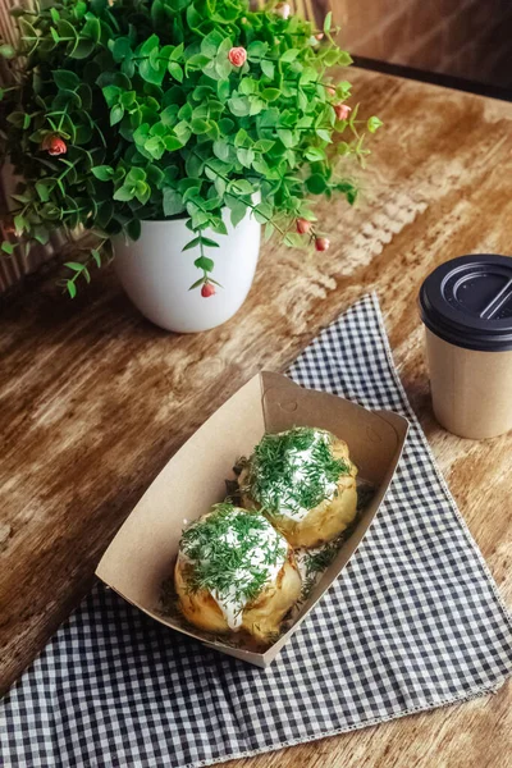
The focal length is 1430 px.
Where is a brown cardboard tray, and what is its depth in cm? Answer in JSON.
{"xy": [209, 476], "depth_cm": 83.5}
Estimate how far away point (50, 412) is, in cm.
91.5
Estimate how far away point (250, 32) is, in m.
0.840
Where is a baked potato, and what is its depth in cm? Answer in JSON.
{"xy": [236, 574], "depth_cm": 74.9}
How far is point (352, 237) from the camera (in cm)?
101.7
